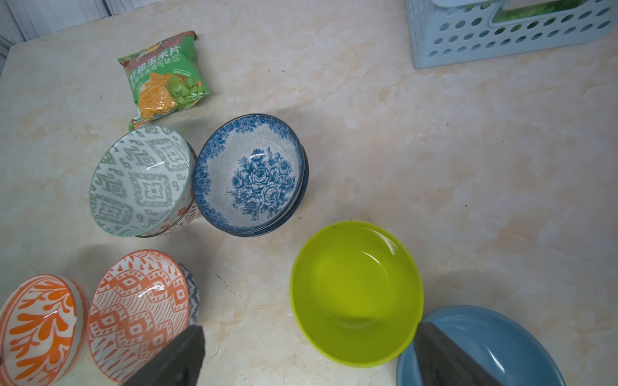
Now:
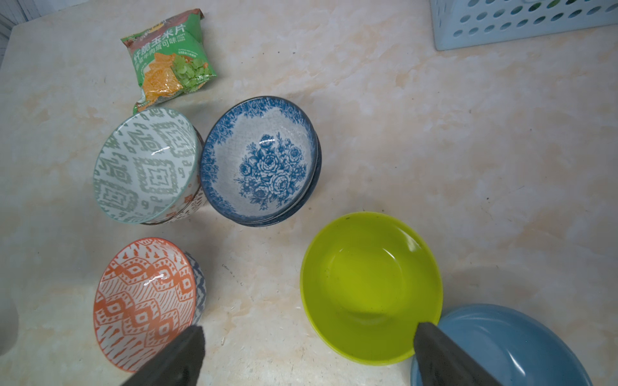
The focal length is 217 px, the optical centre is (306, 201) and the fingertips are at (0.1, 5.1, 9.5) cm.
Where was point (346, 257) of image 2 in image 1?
[335, 264]
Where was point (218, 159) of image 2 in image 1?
[210, 173]
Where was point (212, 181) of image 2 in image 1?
[205, 194]
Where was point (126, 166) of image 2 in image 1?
[122, 180]
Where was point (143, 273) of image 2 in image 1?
[137, 285]
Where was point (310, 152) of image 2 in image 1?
[298, 166]
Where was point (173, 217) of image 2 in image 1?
[167, 229]
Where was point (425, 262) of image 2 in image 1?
[408, 267]
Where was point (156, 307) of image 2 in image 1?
[150, 318]
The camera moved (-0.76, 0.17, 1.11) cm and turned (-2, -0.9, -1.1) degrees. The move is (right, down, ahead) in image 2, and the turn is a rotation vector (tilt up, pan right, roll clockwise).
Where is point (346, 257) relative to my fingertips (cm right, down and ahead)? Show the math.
Same point in image 1: (335, 264)
Lens distortion: small
Corrected for the turn = (335, 264) rotated by (2, 0.9, 1.1) degrees = (337, 257)
Disparity in x = 337 - 346 = -9 px, too small to triangulate
Estimated depth ~ 21.9 cm
Right of the camera ~ 4.1 cm
Down from the camera ~ 5.3 cm
Offset = (right, down, depth) - fingertips = (4.1, 5.3, 21.9) - (0.1, 5.1, 9.5) = (4.0, 0.2, 12.4) cm
Would the fingertips close on that exact spot? no
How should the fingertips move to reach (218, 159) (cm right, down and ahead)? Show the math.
Same point in image 1: (210, 173)
Lens distortion: small
Corrected for the turn = (210, 173) rotated by (2, 0.9, 1.1) degrees = (214, 164)
Disparity in y = 164 - 159 = 5 px, too small to triangulate
Estimated depth ~ 21.7 cm
Right of the camera ~ -8.8 cm
Down from the camera ~ -4.0 cm
Offset = (right, down, depth) - fingertips = (-8.8, -4.0, 21.7) - (0.1, 5.1, 9.5) = (-8.9, -9.1, 12.2) cm
Would the fingertips close on that exact spot? no
